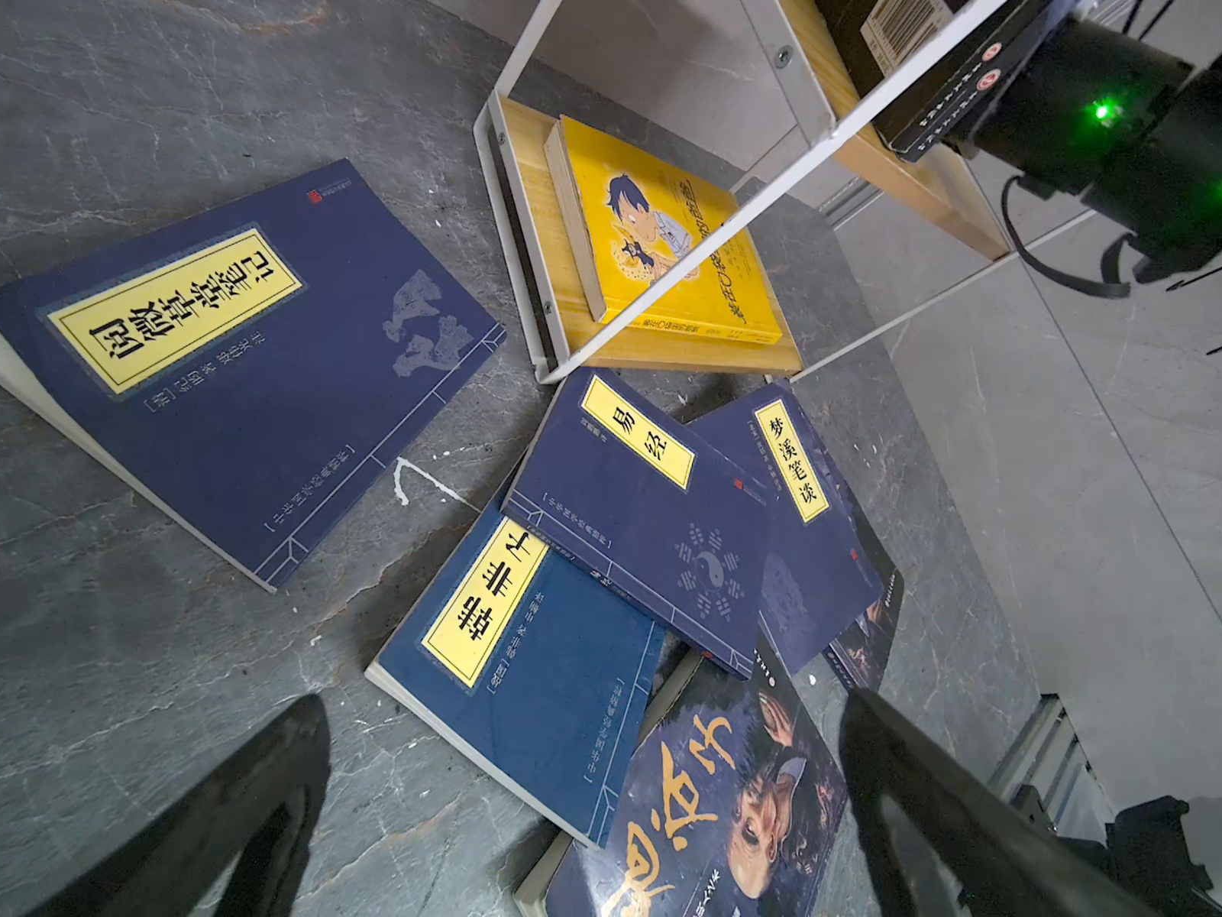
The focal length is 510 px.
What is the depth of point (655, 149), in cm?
57.3
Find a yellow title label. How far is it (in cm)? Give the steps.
Position in the image: (139, 326)
Edges: (81, 355), (270, 248)
Size in pixels = sqrt((270 - 81)^2 + (355 - 248)^2) = 217 px
Real size ≈ 8.7 cm
Distance from the camera = focal length * real size / size in pixels = 510 * 8.7 / 217 = 20.4 cm
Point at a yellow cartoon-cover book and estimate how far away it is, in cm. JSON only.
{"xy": [638, 208], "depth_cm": 39.1}
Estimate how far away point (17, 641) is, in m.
0.17
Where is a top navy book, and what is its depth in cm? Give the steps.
Position in the image: (256, 345)
Edges: (112, 456), (383, 205)
Size in pixels = sqrt((383 - 112)^2 + (456 - 205)^2) = 369 px
Real size ≈ 18.1 cm
Distance from the camera = focal length * real size / size in pixels = 510 * 18.1 / 369 = 25.0 cm
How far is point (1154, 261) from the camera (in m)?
0.23
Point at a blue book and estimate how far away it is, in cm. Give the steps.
Position in the image: (521, 657)
Edges: (432, 581), (635, 741)
Size in pixels = sqrt((635 - 432)^2 + (741 - 581)^2) = 258 px
Real size ≈ 12.8 cm
Distance from the camera = focal length * real size / size in pixels = 510 * 12.8 / 258 = 25.3 cm
